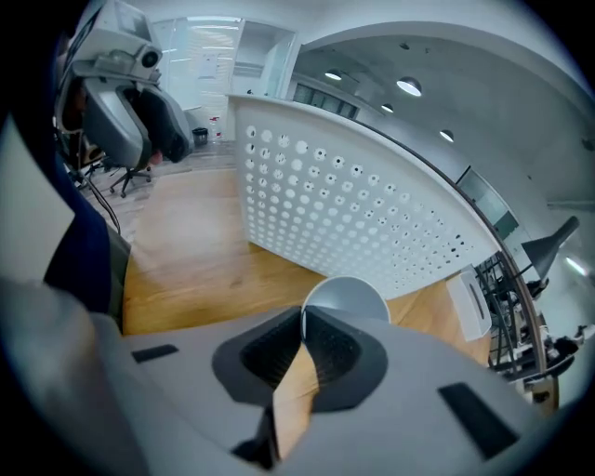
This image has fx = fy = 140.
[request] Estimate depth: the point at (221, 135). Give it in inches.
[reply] 83.5 inches
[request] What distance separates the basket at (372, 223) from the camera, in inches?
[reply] 5.1 inches
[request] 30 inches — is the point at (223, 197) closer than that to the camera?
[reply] yes
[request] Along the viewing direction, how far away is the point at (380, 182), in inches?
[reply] 3.9 inches
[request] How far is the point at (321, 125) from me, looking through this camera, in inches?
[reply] 3.2 inches
